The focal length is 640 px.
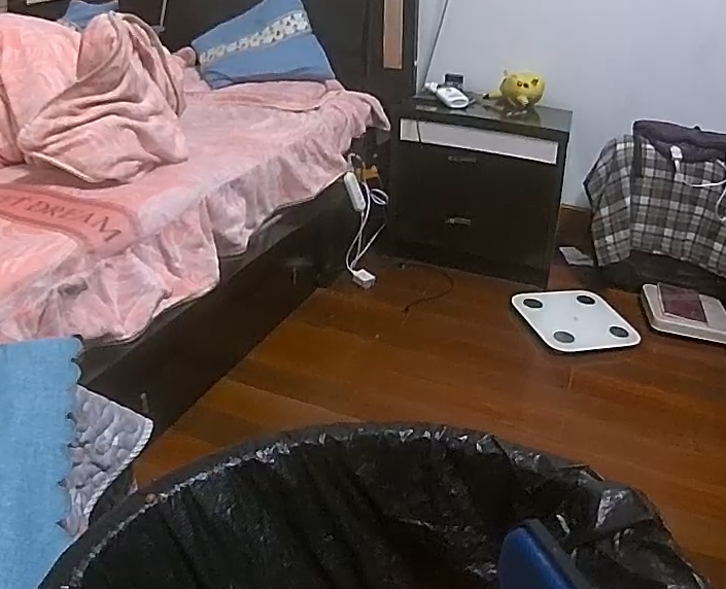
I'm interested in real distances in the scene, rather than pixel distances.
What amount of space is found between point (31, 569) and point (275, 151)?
1.25m

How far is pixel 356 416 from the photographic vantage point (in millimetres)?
1286

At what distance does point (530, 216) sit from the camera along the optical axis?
1776 mm

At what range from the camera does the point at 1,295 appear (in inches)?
30.22

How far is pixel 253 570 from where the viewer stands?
0.36 metres

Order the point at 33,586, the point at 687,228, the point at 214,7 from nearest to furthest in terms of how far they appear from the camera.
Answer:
the point at 33,586, the point at 687,228, the point at 214,7

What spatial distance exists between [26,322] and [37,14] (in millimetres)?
2375

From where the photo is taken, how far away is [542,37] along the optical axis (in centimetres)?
190.3

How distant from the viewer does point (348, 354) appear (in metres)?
1.49

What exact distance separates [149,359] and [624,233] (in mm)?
1396

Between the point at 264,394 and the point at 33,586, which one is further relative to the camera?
the point at 264,394

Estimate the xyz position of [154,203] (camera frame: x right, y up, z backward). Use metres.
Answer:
(-0.366, 0.167, -1.082)

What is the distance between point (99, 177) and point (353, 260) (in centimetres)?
91.7

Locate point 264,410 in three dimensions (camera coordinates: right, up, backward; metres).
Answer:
(-0.200, -0.237, -1.271)

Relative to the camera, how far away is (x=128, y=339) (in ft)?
3.25

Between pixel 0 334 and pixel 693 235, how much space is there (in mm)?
1780

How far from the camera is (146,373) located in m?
1.05

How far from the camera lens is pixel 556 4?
72.47 inches

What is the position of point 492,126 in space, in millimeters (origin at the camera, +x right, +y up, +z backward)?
(376, 473, -1724)

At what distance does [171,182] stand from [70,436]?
2.646 ft

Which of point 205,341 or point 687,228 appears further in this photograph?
point 687,228

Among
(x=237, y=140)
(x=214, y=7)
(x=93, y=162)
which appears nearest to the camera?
(x=93, y=162)

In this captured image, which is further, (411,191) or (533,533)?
(411,191)
